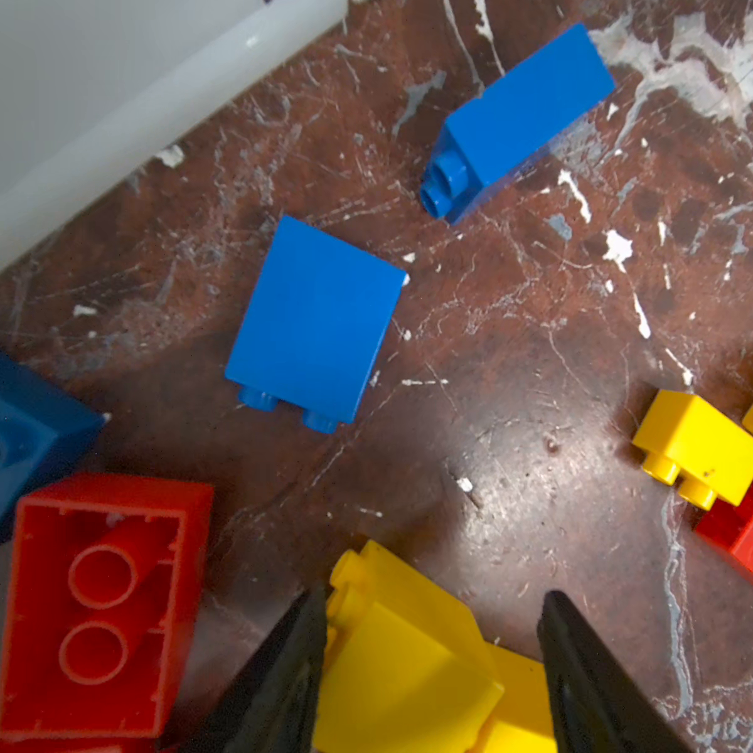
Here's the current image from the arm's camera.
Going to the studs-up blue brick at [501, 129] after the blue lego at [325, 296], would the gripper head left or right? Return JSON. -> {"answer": "right"}
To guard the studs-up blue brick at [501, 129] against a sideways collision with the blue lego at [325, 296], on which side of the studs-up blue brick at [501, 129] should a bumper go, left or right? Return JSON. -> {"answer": "left"}
